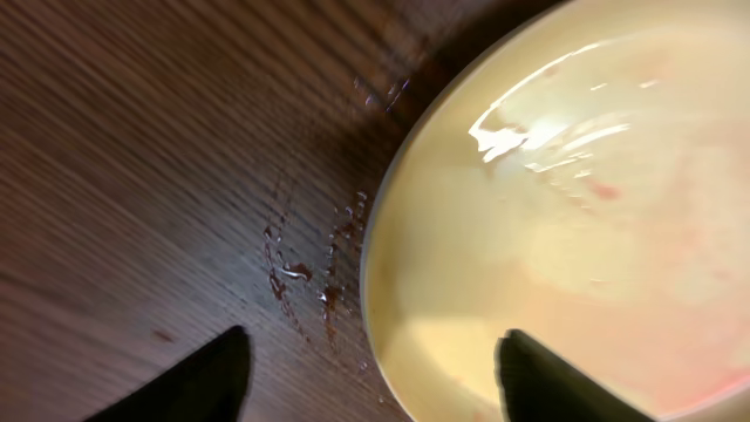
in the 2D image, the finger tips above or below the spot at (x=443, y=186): below
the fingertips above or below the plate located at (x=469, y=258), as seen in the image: below
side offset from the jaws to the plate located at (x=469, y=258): right 0.034 meters
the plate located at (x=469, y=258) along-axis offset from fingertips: 0.043 meters
